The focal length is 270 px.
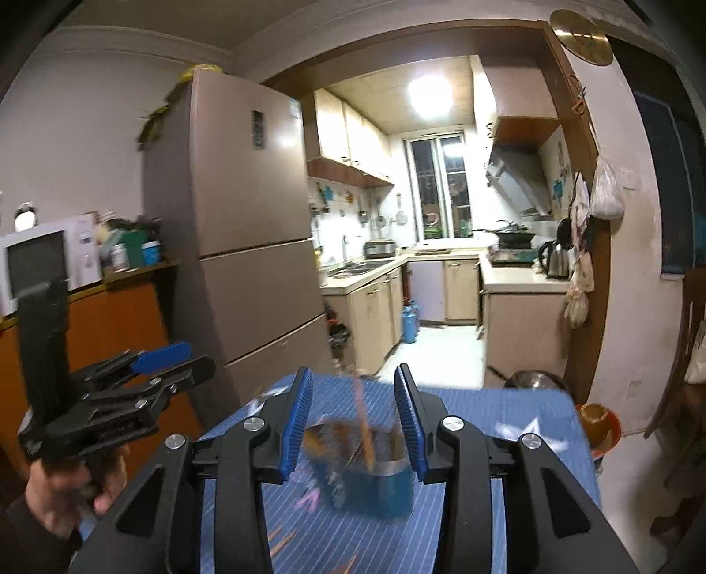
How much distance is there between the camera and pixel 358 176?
7.916 feet

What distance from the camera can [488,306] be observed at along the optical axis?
1292 millimetres

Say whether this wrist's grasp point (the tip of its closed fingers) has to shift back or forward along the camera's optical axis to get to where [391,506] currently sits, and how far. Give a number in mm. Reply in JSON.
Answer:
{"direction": "forward", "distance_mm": 142}

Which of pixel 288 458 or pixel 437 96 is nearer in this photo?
pixel 288 458

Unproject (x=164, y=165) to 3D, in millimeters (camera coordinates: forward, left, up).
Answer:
(767, 723, 522)

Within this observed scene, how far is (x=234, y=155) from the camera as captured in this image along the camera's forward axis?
0.772 meters

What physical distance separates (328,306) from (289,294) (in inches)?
26.52

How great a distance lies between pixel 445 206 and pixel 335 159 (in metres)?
1.785

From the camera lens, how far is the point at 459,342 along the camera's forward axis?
243.9cm

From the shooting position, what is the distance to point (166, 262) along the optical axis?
0.772m

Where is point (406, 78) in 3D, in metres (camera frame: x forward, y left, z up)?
(1.573, -0.427, 1.737)

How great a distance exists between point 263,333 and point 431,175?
2.939 metres

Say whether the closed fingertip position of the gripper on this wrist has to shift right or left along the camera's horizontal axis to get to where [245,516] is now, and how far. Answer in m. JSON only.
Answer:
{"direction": "left", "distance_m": 0.026}

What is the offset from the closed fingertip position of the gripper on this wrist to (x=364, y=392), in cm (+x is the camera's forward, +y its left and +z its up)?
(51.7, -2.9, -18.9)

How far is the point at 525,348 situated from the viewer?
1.241 m

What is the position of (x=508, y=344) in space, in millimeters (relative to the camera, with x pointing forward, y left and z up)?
(1278, -840, -232)

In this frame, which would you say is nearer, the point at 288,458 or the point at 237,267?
the point at 288,458

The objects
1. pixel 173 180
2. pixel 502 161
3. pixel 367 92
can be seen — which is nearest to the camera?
pixel 173 180

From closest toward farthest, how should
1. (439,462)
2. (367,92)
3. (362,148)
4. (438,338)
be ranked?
(439,462), (367,92), (362,148), (438,338)

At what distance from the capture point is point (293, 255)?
106.5cm

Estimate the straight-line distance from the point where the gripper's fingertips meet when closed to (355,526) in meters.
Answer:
0.319

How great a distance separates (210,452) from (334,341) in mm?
1574

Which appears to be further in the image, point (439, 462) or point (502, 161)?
point (502, 161)

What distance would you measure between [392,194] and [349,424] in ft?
10.474

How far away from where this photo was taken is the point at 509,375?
131.6 centimetres

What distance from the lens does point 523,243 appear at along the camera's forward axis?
1.612 metres

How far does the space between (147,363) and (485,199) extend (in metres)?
3.320
